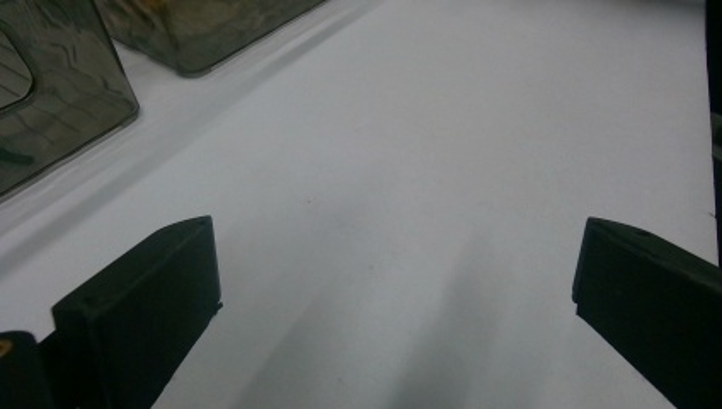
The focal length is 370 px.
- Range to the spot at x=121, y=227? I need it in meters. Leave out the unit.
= 0.141
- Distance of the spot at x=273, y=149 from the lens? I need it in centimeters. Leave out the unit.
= 17.5
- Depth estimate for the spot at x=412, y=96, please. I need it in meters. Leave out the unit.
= 0.212
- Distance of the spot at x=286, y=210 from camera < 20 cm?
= yes
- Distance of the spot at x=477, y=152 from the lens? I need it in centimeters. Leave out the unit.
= 18.7
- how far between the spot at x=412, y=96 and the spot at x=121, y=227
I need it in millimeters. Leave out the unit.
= 158
